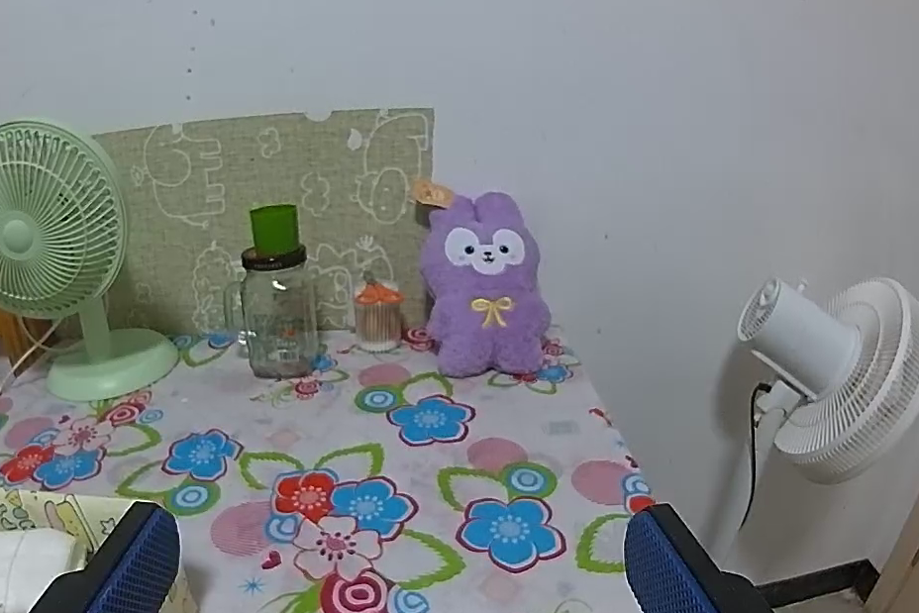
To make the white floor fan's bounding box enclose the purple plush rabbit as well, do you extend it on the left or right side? left
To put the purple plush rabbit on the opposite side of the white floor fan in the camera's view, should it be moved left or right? right
